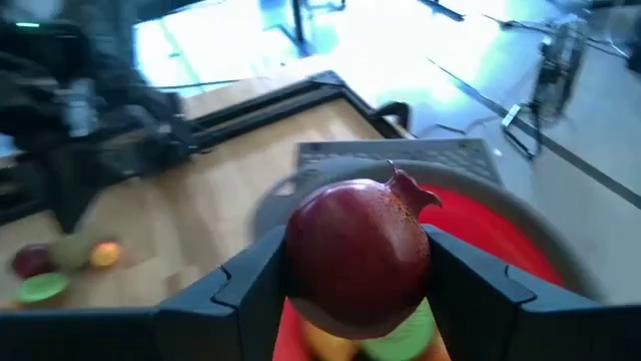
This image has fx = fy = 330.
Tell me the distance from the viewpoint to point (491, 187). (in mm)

I'd estimate 224 millimeters.

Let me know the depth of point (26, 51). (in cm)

It's roughly 29.8 centimeters from the lens.

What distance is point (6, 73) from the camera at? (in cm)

Roughly 27.1 centimeters.

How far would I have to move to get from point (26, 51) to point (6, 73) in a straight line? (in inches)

About 1.6 inches apart.

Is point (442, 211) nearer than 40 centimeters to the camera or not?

yes

